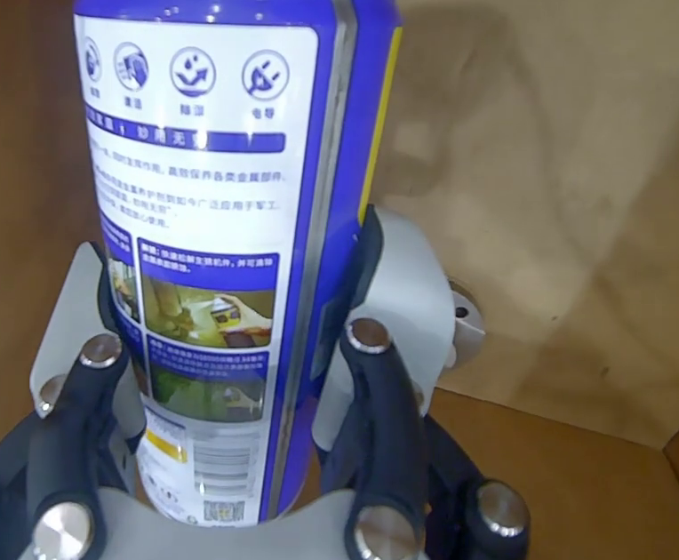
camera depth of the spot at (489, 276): 20.9 cm
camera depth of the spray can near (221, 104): 6.2 cm
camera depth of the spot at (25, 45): 10.4 cm
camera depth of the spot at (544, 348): 22.6 cm
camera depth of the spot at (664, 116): 16.5 cm
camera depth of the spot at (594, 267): 20.0 cm
